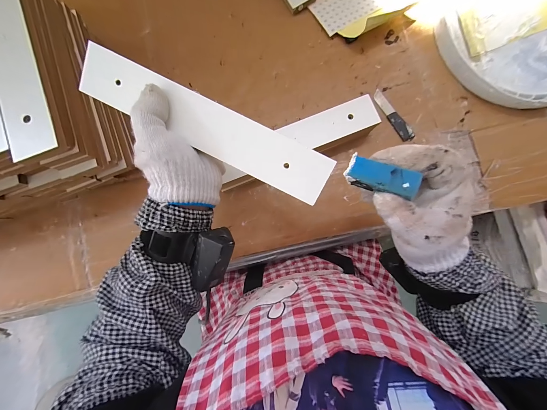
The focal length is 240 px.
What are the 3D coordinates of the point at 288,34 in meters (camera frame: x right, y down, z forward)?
(0.028, -0.316, 0.440)

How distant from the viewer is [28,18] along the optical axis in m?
0.274

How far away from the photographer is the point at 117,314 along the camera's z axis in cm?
23.6

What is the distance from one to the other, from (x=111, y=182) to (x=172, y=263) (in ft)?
0.916

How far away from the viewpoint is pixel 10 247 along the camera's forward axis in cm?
41.1

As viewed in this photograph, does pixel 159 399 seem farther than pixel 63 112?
No

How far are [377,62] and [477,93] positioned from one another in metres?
0.179

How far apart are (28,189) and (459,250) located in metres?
0.526

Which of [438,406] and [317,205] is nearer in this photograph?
[438,406]

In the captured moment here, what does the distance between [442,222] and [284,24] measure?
1.447 ft

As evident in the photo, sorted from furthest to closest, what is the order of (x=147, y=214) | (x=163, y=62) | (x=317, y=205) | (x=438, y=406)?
(x=163, y=62) → (x=317, y=205) → (x=147, y=214) → (x=438, y=406)

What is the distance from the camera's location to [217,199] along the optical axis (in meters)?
0.263

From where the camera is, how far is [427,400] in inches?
6.03

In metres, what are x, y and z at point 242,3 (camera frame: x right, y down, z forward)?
(-0.059, -0.385, 0.454)

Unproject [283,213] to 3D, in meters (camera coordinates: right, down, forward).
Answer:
(0.017, 0.015, 0.402)

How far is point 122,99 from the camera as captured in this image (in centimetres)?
24.7

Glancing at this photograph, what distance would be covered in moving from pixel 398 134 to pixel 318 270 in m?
0.274

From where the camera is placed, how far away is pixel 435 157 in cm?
19.7

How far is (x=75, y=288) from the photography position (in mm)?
408

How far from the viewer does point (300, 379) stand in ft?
0.559

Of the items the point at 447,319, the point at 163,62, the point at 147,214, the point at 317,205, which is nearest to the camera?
the point at 147,214

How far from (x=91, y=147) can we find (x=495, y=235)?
1.199m

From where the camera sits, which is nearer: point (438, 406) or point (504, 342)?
point (438, 406)
